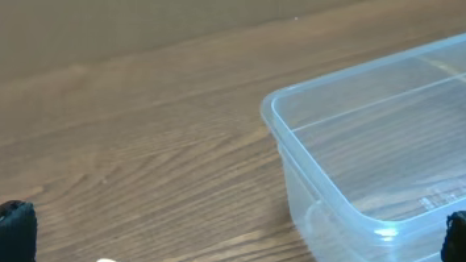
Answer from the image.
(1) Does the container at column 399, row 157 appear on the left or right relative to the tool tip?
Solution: right
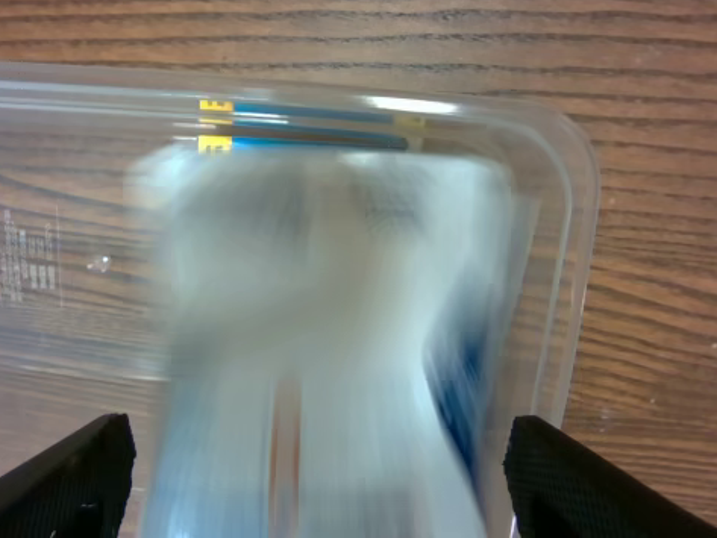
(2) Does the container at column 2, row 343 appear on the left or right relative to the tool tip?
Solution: left
